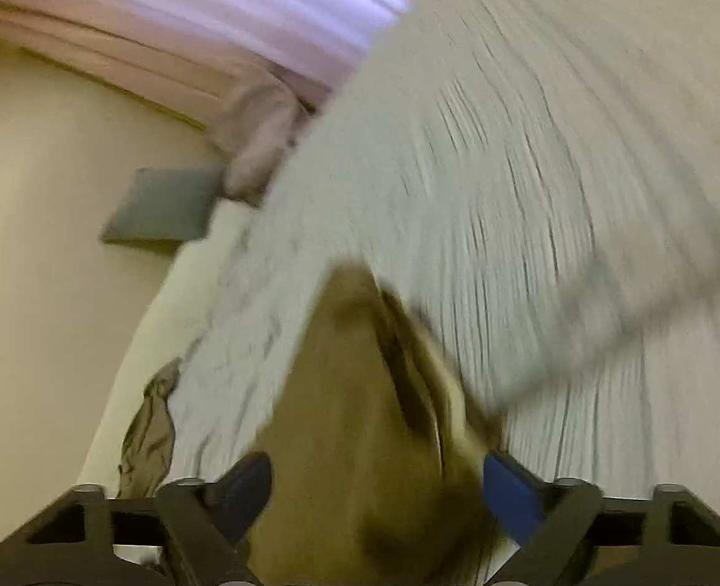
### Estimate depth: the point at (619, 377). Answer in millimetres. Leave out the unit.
188

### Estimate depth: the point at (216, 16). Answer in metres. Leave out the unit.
1.630

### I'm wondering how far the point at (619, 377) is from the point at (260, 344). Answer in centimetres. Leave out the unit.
68.8

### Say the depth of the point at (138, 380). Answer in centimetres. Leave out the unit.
123.7

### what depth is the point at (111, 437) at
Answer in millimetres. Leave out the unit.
1121

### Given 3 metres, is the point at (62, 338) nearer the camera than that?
yes

